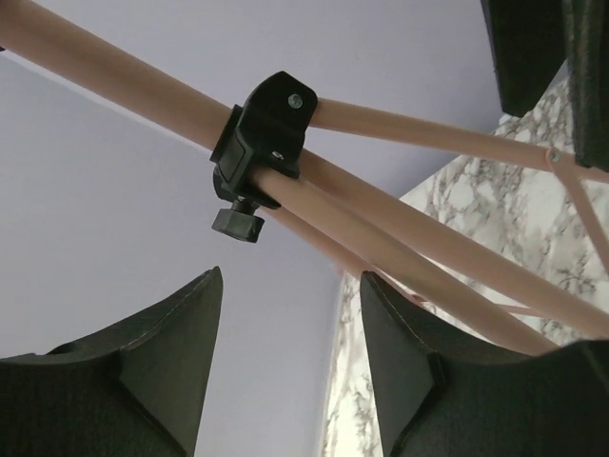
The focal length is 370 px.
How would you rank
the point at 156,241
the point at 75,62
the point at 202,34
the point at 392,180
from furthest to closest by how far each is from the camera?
the point at 392,180 > the point at 156,241 > the point at 202,34 > the point at 75,62

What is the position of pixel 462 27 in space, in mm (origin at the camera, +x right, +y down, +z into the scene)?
(186, -247, 443)

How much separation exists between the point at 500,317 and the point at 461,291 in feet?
0.062

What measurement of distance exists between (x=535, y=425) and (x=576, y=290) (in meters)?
0.344

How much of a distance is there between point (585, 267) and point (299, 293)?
43.8 cm

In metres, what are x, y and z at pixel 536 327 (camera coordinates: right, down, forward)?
(0.207, 0.085, 0.334)

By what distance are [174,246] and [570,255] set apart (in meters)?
0.518

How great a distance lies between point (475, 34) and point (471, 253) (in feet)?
1.245

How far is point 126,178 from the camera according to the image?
600 mm

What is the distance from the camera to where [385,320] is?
0.325 feet

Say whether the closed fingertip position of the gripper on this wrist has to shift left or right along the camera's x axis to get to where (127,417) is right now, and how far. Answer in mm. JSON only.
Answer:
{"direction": "left", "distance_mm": 27}

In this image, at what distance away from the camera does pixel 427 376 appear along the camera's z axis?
0.065 m

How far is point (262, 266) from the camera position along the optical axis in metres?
0.653

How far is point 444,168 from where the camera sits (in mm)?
559

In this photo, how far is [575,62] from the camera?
0.106 m

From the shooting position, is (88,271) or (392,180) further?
(392,180)

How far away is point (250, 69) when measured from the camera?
530mm

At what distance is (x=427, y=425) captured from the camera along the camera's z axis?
2.65 inches

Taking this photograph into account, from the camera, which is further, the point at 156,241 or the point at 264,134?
the point at 156,241

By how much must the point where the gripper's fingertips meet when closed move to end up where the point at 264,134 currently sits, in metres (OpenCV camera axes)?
(-0.010, -0.057, -0.005)

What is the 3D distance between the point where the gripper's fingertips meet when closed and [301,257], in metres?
0.551

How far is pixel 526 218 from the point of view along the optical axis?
1.285ft

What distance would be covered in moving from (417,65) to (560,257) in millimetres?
299

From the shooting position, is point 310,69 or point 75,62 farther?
point 310,69

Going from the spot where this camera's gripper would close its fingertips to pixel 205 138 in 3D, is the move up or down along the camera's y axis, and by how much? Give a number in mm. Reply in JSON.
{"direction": "up", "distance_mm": 56}

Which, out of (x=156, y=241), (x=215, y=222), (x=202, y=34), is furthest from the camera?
(x=156, y=241)

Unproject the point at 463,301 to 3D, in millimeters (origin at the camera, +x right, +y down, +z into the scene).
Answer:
(57, 25, 137)
